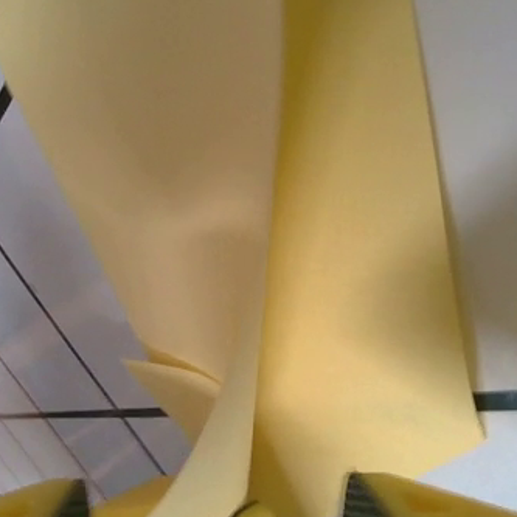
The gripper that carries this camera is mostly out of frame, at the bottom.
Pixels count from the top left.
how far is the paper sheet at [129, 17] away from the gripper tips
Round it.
Approx. 8 cm.
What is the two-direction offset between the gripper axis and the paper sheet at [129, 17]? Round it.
2 cm left; 7 cm up.
